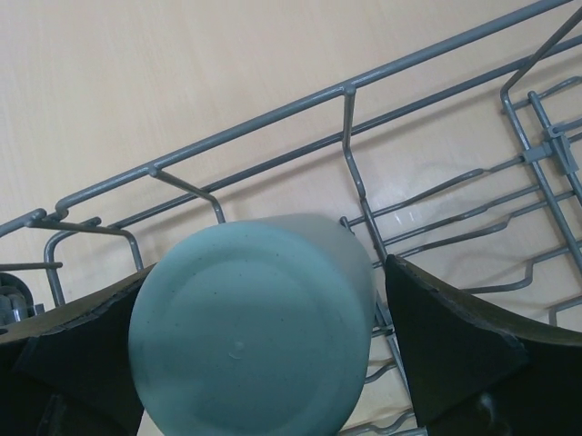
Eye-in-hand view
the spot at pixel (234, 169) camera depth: 233 mm
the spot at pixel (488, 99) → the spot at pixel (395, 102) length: 56 mm
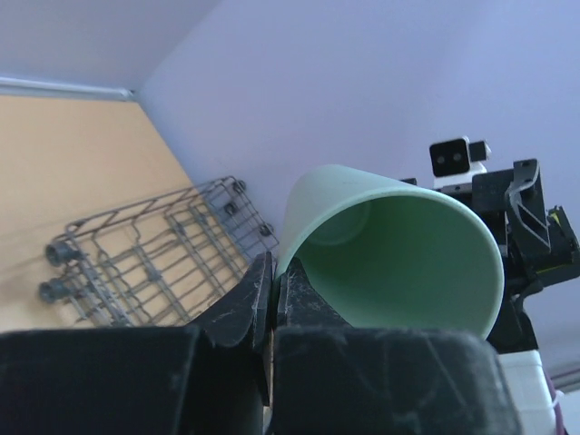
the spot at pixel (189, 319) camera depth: 620 mm
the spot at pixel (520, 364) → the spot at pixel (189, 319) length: 495 mm
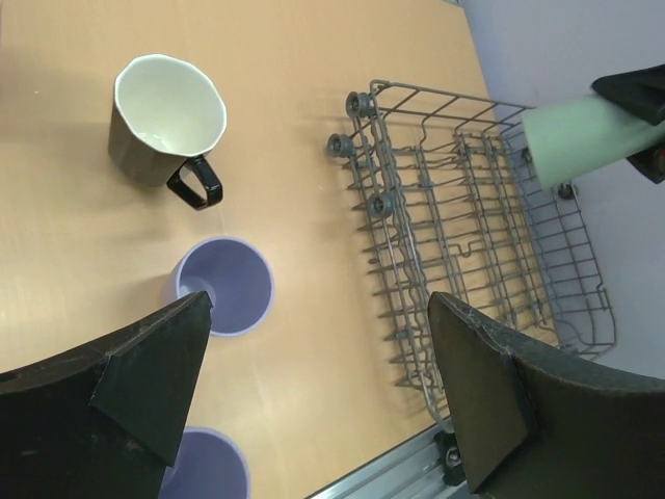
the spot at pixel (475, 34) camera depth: 839 mm
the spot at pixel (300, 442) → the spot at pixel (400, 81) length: 542 mm
